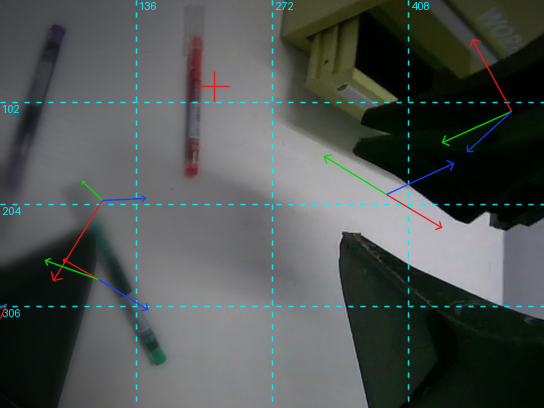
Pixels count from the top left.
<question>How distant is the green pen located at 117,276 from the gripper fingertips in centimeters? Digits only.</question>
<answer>17.2</answer>
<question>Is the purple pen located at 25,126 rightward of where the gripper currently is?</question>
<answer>no</answer>
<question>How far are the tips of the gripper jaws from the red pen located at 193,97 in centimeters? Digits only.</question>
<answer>22.4</answer>
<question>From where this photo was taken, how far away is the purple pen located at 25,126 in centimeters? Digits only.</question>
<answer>27.1</answer>
